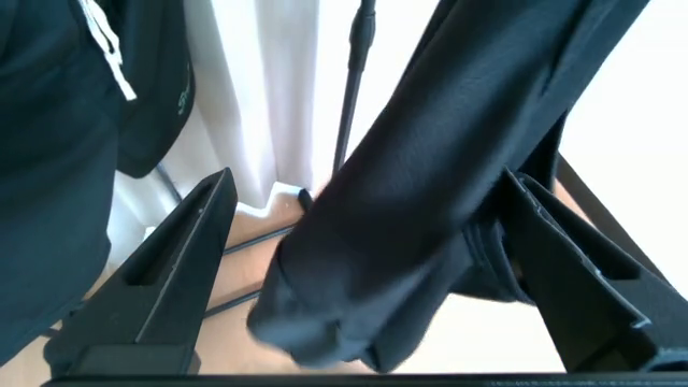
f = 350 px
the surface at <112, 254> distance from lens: 40.1 inches
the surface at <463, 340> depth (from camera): 42.7 inches
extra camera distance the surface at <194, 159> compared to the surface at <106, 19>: 19.3 inches
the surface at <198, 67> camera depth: 26.1 inches
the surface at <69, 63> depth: 13.6 inches
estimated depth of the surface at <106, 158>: 17.0 inches
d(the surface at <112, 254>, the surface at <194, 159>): 16.8 inches
